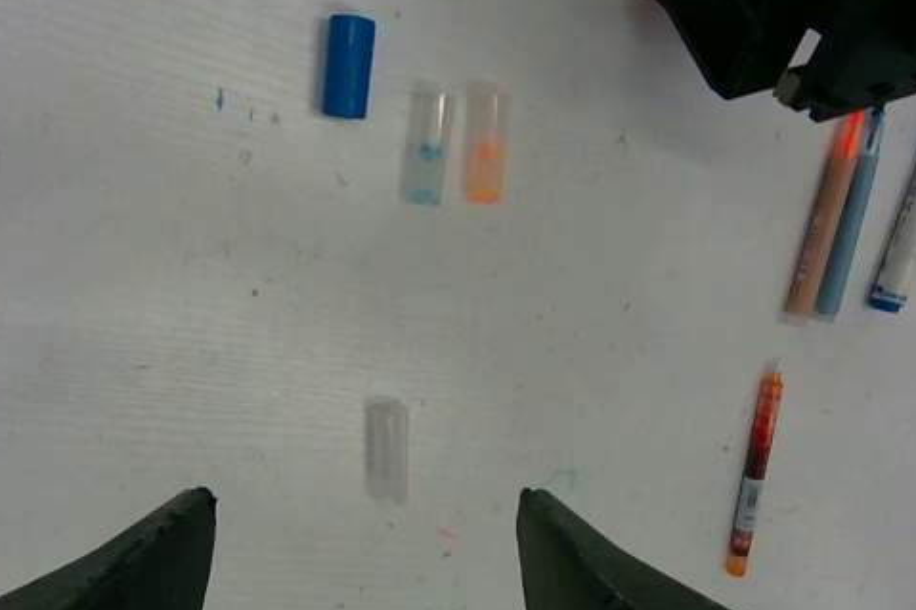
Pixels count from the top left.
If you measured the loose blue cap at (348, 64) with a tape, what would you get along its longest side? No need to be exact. 3 centimeters
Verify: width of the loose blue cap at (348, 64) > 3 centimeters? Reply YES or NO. NO
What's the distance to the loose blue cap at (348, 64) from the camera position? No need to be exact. 24 centimeters
